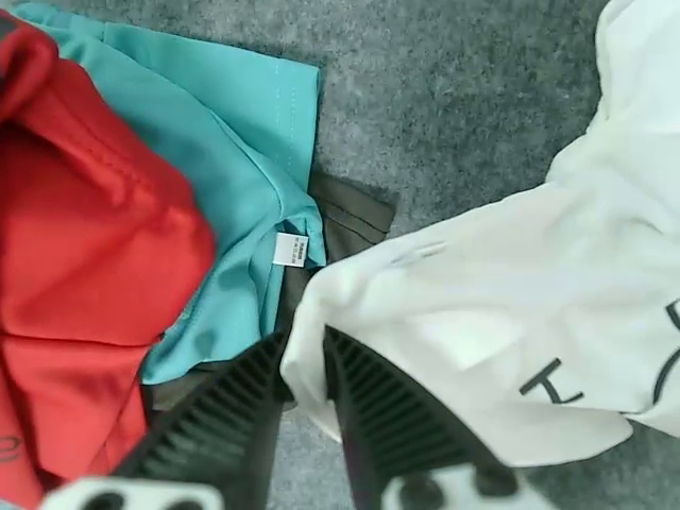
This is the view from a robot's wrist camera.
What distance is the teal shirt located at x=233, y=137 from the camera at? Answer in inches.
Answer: 7.7 in.
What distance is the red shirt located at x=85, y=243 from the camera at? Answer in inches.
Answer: 5.7 in.
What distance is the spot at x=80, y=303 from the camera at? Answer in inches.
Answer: 5.9 in.
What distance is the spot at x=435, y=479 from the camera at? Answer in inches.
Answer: 3.0 in.
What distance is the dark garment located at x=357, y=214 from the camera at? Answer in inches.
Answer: 8.3 in.
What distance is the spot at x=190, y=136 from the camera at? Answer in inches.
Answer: 7.3 in.
